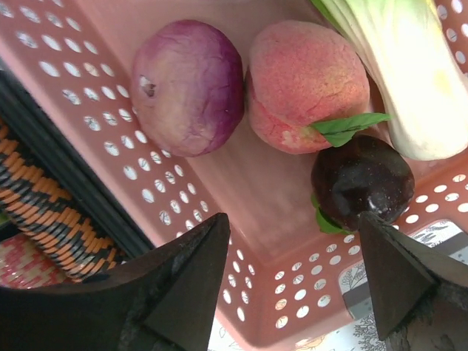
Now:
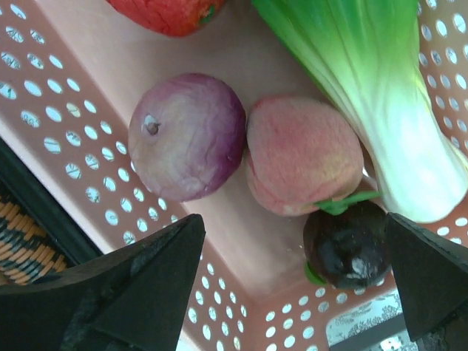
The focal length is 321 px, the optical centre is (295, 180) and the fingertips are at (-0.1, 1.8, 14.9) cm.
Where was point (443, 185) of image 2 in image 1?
[457, 110]
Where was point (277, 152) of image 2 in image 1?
[276, 59]
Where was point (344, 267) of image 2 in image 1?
[359, 207]
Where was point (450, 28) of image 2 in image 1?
out of view
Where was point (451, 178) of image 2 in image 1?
[467, 103]
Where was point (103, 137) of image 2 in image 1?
[118, 99]
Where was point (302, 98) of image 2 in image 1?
[303, 24]
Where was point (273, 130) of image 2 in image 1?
[274, 41]
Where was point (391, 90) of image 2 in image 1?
[400, 4]
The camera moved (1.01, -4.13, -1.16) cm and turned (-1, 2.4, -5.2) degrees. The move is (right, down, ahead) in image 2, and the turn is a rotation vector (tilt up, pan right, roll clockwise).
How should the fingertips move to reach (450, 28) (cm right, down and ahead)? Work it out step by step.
Match in image 1: out of view, so can't triangulate
Depth ~ 15.4 cm
Right of the camera ~ 7.6 cm
Down from the camera ~ -7.4 cm
Offset = (right, down, depth) - fingertips = (7.6, -7.4, 15.4) - (-0.1, 1.8, 14.9) = (7.7, -9.2, 0.5) cm
Is that point where the fingertips would close? no
